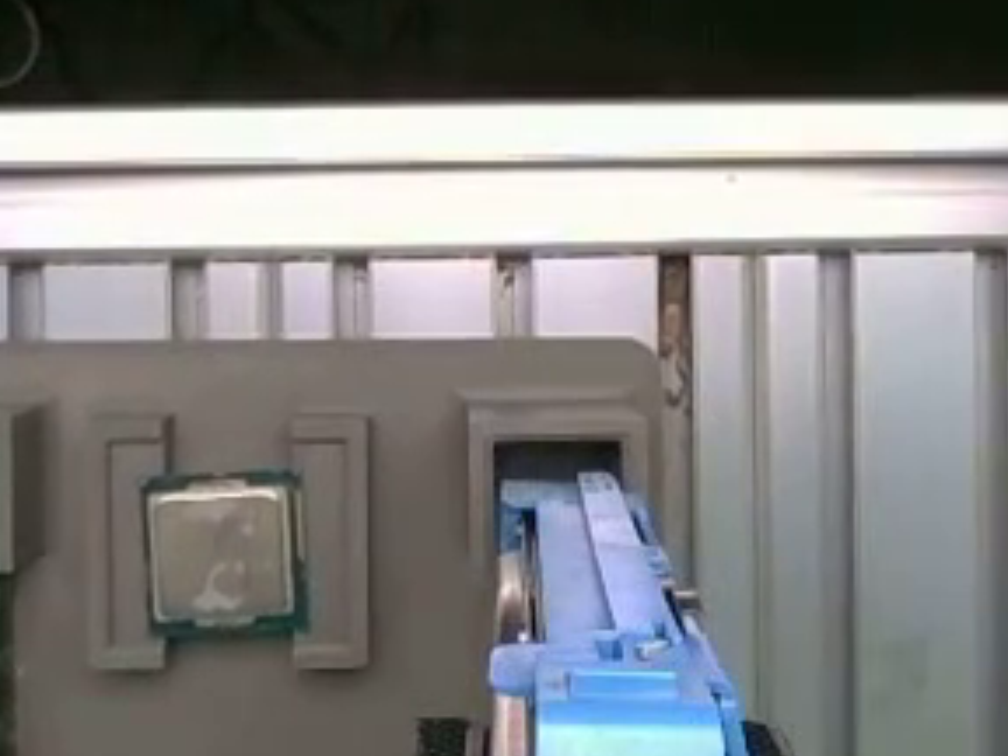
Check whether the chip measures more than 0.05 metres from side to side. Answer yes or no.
No.
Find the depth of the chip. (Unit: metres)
0.316
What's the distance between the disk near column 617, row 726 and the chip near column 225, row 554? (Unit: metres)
0.205
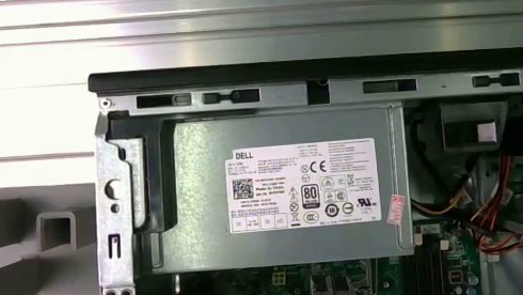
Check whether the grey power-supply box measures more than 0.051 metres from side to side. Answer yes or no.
Yes.
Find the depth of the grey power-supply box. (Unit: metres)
0.215
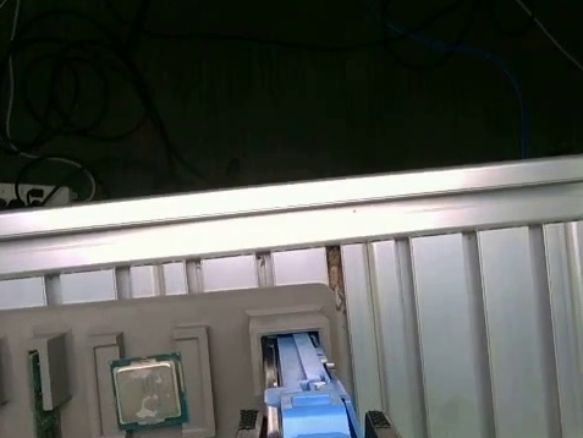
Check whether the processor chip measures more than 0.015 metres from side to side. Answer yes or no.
Yes.
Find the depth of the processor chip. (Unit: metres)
0.251
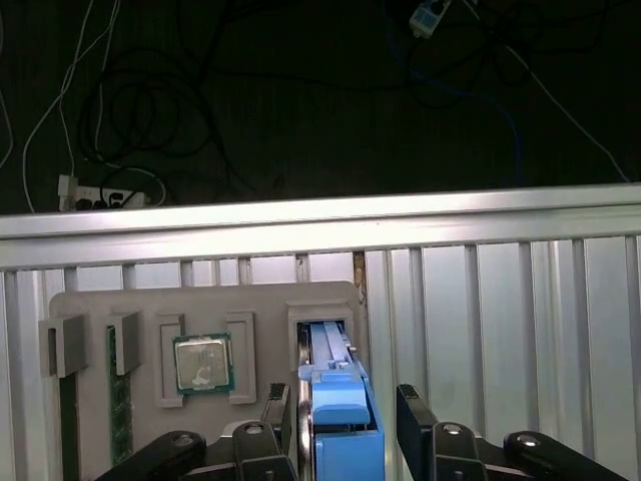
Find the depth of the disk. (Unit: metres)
0.122
